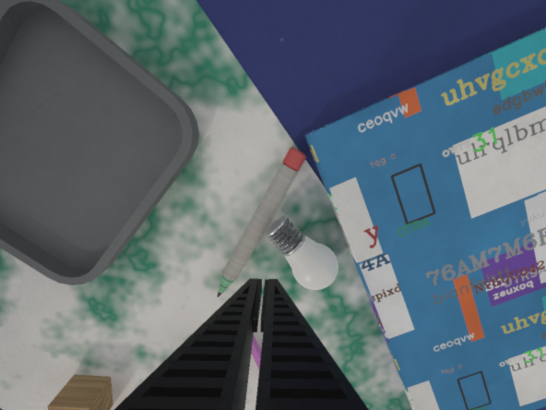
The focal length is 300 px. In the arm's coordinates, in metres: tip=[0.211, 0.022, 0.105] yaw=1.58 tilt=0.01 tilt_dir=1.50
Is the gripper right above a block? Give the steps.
Block: pixel (82, 400)
Going straight down, the gripper lands at: (268, 231)
Gap right in the image ~ -0.120 m
Gap up in the image ~ -0.113 m
Image right, in the arm's axes = (cos(yaw), sin(yaw)) = (cos(1.58), sin(1.58)) = (-0.009, 1.000)
Image up, in the arm's axes = (-sin(yaw), cos(yaw)) = (-1.000, -0.009)
Move = gap right * image right + gap up * image up = -0.120 * (-0.009, 1.000) + (-0.113) * (-1.000, -0.009) = (0.114, -0.119) m
New position = tip + move = (0.211, 0.022) + (0.114, -0.119) = (0.325, -0.097) m
Distance to move = sqrt(0.114**2 + (-0.119)**2) = 0.165 m
Lined up (within 0.02 m)? 0.165 >= 0.02, so no
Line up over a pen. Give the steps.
Pen: pixel (262, 217)
Going straight down, the gripper lands at: (268, 231)
Gap right in the image ~ -0.003 m
Gap up in the image ~ 0.012 m
Image right, in the arm's axes = (cos(yaw), sin(yaw)) = (cos(1.58), sin(1.58)) = (-0.009, 1.000)
Image up, in the arm's axes = (-sin(yaw), cos(yaw)) = (-1.000, -0.009)
Move = gap right * image right + gap up * image up = -0.003 * (-0.009, 1.000) + 0.012 * (-1.000, -0.009) = (-0.012, -0.003) m
New position = tip + move = (0.211, 0.022) + (-0.012, -0.003) = (0.199, 0.019) m
Distance to move = sqrt((-0.012)**2 + (-0.003)**2) = 0.012 m
Already lined up (within 0.02 m)? 0.012 < 0.02, so yes
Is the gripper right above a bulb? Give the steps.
Bulb: pixel (304, 255)
Going straight down, the gripper lands at: (268, 231)
Gap right in the image ~ 0.022 m
Gap up in the image ~ -0.006 m
Image right, in the arm's axes = (cos(yaw), sin(yaw)) = (cos(1.58), sin(1.58)) = (-0.009, 1.000)
Image up, in the arm's axes = (-sin(yaw), cos(yaw)) = (-1.000, -0.009)
Move = gap right * image right + gap up * image up = 0.022 * (-0.009, 1.000) + (-0.006) * (-1.000, -0.009) = (0.006, 0.022) m
New position = tip + move = (0.211, 0.022) + (0.006, 0.022) = (0.217, 0.044) m
Distance to move = sqrt(0.006**2 + 0.022**2) = 0.023 m
Lined up (within 0.02 m)? 0.023 >= 0.02, so no
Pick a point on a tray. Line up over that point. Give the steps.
Tray: pixel (74, 139)
Going straight down, the gripper lands at: (268, 231)
Gap right in the image ~ -0.109 m
Gap up in the image ~ 0.053 m
Image right, in the arm's axes = (cos(yaw), sin(yaw)) = (cos(1.58), sin(1.58)) = (-0.009, 1.000)
Image up, in the arm's axes = (-sin(yaw), cos(yaw)) = (-1.000, -0.009)
Move = gap right * image right + gap up * image up = -0.109 * (-0.009, 1.000) + 0.053 * (-1.000, -0.009) = (-0.052, -0.109) m
New position = tip + move = (0.211, 0.022) + (-0.052, -0.109) = (0.159, -0.087) m
Distance to move = sqrt((-0.052)**2 + (-0.109)**2) = 0.121 m
Already lined up (within 0.02 m)? 0.121 >= 0.02, so no
